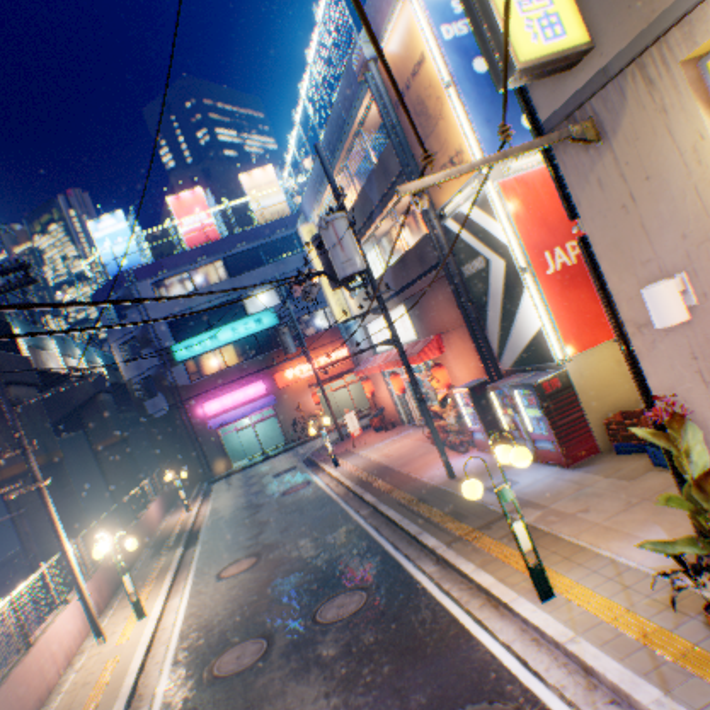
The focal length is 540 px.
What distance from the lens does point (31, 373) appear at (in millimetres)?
21749

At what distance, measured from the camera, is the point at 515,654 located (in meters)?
7.09

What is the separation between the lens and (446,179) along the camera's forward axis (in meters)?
5.31

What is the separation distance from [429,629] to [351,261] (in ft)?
28.9

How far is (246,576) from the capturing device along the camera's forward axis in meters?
14.4

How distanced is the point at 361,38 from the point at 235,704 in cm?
1561

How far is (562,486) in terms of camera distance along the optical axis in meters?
11.5

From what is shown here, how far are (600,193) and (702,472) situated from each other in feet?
9.91

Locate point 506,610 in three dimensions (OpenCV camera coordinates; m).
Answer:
(2.21, 3.76, 8.09)

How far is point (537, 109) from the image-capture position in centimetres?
640

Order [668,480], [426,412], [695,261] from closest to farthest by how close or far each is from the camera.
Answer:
[695,261]
[668,480]
[426,412]

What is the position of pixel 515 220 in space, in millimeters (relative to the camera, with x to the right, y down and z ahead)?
(3592, -3039, 12512)

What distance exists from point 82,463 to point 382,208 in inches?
2205

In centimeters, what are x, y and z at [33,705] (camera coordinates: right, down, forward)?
(-618, 672, 1014)

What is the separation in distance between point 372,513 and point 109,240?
31.4 metres

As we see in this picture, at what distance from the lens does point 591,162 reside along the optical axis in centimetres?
595

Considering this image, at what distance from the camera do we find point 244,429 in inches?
1650

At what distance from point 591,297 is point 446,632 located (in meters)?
8.21

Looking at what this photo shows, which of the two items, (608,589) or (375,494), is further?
(375,494)

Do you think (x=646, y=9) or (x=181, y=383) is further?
(x=181, y=383)

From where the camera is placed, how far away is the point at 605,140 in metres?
5.67

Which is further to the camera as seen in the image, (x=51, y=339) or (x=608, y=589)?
(x=51, y=339)

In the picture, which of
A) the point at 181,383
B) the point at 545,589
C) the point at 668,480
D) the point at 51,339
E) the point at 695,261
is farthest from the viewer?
the point at 181,383
